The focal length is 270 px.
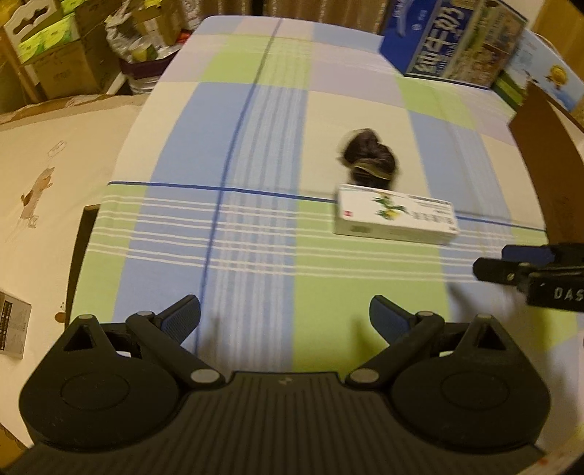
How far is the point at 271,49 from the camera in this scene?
372mm

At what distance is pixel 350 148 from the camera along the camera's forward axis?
0.823ft

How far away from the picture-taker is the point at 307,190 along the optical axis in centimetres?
25.7

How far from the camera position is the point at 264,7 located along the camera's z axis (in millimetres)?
1032

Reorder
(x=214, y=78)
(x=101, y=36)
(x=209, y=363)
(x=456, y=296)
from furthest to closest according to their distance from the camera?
(x=101, y=36) → (x=214, y=78) → (x=456, y=296) → (x=209, y=363)

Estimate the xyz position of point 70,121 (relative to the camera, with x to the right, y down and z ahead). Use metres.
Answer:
(-0.719, -0.372, 0.645)

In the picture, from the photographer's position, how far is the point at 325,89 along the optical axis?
0.33 meters

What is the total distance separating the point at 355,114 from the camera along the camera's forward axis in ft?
1.03

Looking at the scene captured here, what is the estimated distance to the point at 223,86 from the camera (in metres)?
0.32

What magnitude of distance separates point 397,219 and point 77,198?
68.5 cm

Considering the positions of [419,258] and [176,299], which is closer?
[176,299]

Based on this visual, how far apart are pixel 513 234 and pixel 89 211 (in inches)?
24.94

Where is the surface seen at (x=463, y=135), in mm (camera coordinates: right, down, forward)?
(272, -147, 333)

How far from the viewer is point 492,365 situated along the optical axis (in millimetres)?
52

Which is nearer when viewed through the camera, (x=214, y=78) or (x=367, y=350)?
(x=367, y=350)

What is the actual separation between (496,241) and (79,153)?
0.94 m

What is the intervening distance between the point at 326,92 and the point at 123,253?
0.31 meters

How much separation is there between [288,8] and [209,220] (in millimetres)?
1379

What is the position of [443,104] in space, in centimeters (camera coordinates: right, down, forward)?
(26.3, -21.3, 36.3)

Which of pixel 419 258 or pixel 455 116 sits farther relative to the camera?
pixel 455 116

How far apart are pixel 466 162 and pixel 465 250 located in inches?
5.54

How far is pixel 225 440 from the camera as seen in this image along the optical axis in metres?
0.04

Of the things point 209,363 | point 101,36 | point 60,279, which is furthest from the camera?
point 101,36
